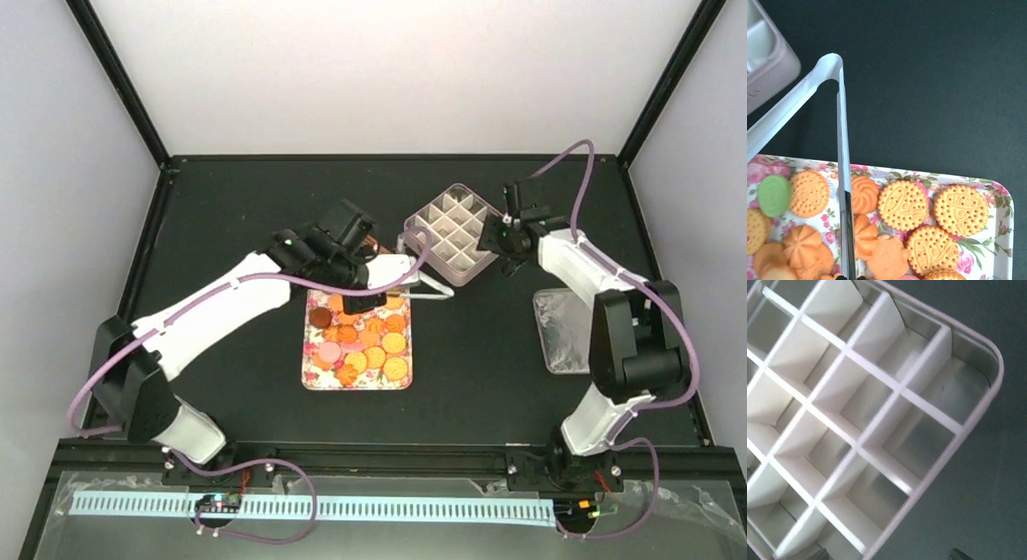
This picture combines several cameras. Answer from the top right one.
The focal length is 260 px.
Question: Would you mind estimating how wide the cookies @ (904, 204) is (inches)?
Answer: That'd be about 1.9 in.

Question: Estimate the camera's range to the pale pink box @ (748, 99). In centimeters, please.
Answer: Approximately 29.6 cm.

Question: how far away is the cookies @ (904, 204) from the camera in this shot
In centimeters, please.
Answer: Roughly 25.9 cm from the viewpoint.

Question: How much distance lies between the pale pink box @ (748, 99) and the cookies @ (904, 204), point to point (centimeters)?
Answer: About 20.6 cm apart.

